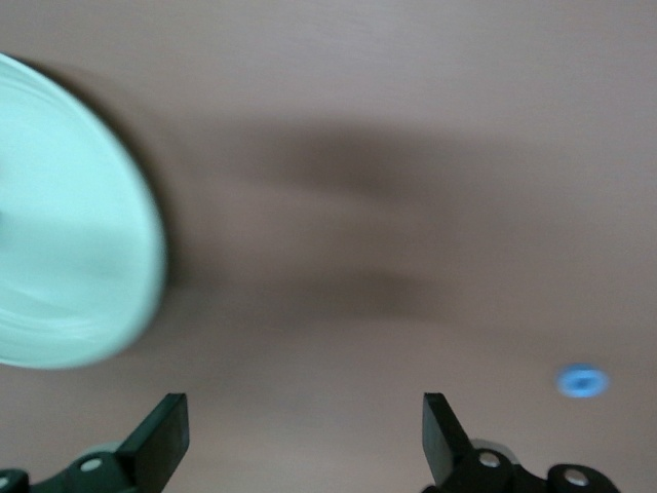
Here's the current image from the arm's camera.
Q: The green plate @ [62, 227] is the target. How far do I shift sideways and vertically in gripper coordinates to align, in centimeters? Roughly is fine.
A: Left 16 centimeters, up 7 centimeters.
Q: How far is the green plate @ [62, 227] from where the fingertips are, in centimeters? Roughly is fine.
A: 20 centimeters.
